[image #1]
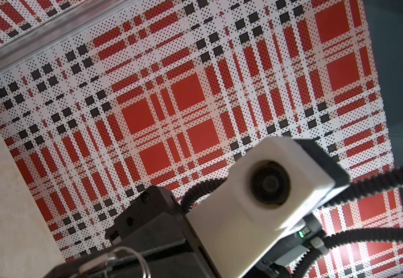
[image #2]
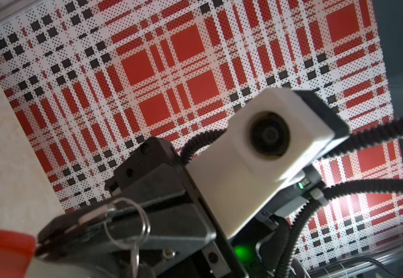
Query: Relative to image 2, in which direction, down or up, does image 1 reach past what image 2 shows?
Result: up
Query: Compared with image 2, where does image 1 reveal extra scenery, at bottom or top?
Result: top
